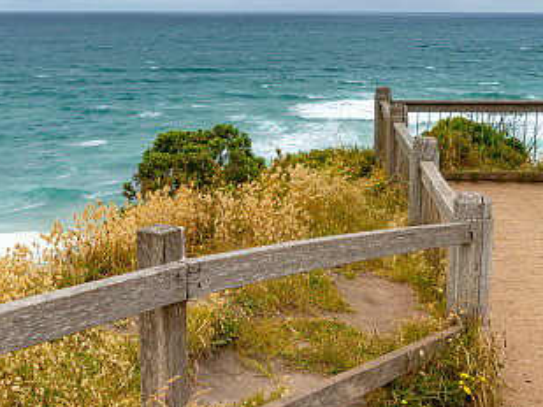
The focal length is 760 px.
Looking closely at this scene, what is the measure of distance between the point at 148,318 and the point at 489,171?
9.84 metres

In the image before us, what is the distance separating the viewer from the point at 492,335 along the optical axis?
216 inches

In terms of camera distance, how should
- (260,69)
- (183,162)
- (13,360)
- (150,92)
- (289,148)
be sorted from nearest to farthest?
1. (13,360)
2. (183,162)
3. (289,148)
4. (150,92)
5. (260,69)

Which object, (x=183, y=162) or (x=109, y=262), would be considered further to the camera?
(x=183, y=162)

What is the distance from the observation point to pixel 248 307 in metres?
6.31

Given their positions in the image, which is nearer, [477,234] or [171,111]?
[477,234]

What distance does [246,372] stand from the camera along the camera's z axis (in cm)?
528

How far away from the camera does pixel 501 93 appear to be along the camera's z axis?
175 feet

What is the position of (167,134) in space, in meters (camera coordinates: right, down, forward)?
(-1.62, -1.10, 11.86)

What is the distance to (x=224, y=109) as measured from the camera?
46.8 m

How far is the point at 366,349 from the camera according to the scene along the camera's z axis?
542 centimetres

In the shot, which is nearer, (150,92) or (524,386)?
(524,386)

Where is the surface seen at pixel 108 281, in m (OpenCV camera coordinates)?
(-0.67, 0.32, 3.18)

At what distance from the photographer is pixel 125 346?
5.05m

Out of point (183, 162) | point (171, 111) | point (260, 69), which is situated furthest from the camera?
point (260, 69)

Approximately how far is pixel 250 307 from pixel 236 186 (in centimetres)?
462

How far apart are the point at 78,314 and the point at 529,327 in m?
4.83

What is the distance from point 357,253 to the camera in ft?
14.9

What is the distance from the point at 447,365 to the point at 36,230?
56.9 feet

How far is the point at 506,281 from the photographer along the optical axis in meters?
7.86

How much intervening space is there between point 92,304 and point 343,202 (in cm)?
661

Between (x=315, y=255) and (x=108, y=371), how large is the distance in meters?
1.52

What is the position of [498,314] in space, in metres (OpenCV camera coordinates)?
(2.07, 1.01, 7.02)
